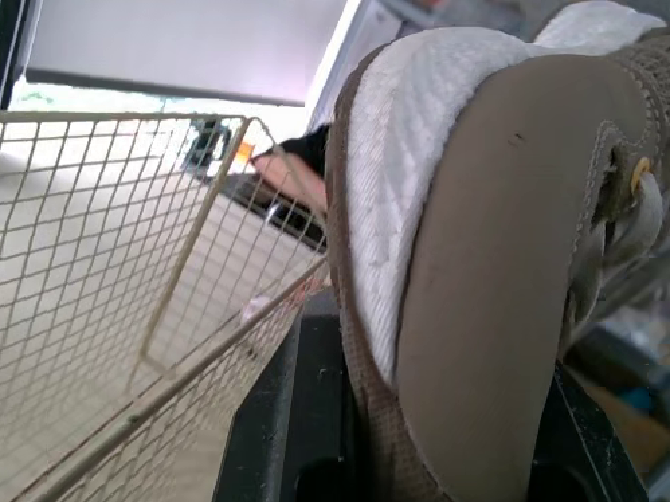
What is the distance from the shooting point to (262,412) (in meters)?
0.063

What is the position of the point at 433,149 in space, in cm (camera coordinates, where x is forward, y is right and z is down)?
(6.5, 1.2, -1.3)

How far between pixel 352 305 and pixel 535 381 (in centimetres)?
2.3

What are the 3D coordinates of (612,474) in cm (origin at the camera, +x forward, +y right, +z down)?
(5.6, 3.1, 2.5)

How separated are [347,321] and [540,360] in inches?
0.91

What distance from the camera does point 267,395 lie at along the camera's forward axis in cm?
6.6

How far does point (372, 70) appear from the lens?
0.073 meters

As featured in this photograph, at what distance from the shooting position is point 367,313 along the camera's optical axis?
6.2cm

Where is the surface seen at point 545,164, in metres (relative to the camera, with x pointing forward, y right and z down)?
(0.064, 0.026, -0.011)

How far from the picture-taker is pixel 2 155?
57.5cm

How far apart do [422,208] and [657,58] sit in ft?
0.219

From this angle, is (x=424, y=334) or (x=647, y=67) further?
(x=647, y=67)

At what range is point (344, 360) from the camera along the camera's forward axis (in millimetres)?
70

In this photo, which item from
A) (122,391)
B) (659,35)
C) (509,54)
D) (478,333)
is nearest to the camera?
(478,333)

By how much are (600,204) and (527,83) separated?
0.029 metres

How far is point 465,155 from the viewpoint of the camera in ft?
0.207

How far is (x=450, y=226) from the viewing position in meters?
0.060

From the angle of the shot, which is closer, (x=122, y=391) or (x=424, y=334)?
(x=424, y=334)

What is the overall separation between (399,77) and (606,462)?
53mm

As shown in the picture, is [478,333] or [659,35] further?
[659,35]

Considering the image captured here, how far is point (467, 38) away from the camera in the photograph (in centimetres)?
7.8

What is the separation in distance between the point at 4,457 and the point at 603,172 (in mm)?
326

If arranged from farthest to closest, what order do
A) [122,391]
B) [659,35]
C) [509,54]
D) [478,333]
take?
1. [122,391]
2. [659,35]
3. [509,54]
4. [478,333]
